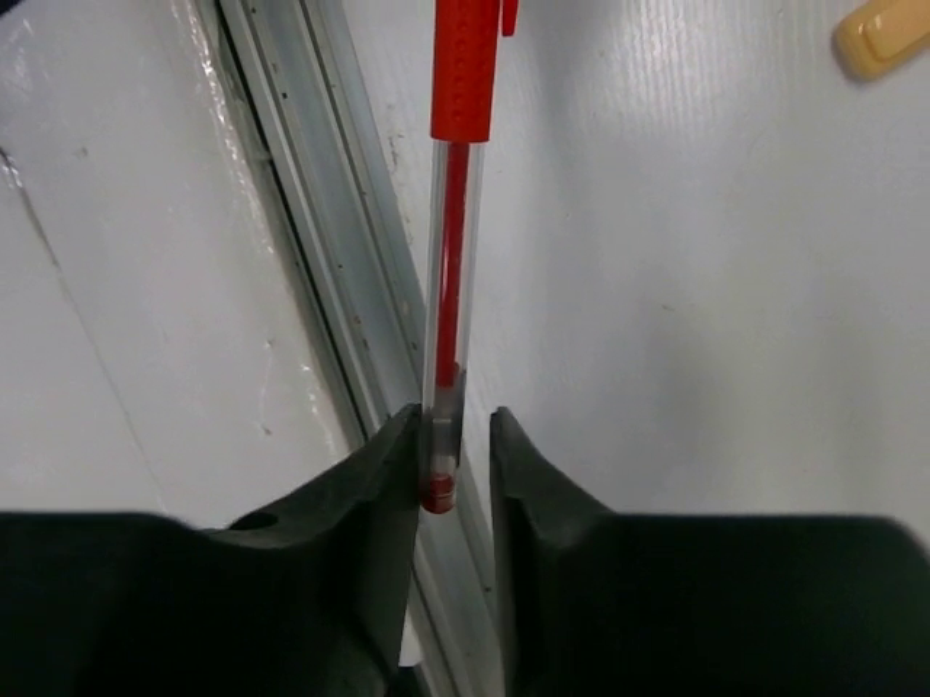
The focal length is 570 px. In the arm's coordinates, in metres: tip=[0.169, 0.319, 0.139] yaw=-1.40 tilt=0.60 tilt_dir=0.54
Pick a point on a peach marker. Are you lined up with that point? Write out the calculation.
Peach marker: at (882, 35)
Spot straight below the gripper: (532, 304)
Gap right in the image ≈ 0.117 m
Gap up in the image ≈ 0.105 m
Image right, in the arm's axes = (cos(yaw), sin(yaw)) = (cos(-1.40), sin(-1.40)) = (0.170, -0.985)
Image up, in the arm's axes = (-sin(yaw), cos(yaw)) = (0.985, 0.170)
Move = gap right * image right + gap up * image up = 0.117 * (0.170, -0.985) + 0.105 * (0.985, 0.170) = (0.123, -0.097) m
Goal = tip + move = (0.169, 0.319) + (0.123, -0.097) = (0.292, 0.222) m
Distance to move = sqrt(0.123^2 + (-0.097)^2) = 0.157 m
Lined up (within 0.02 m)? 0.157 >= 0.02, so no
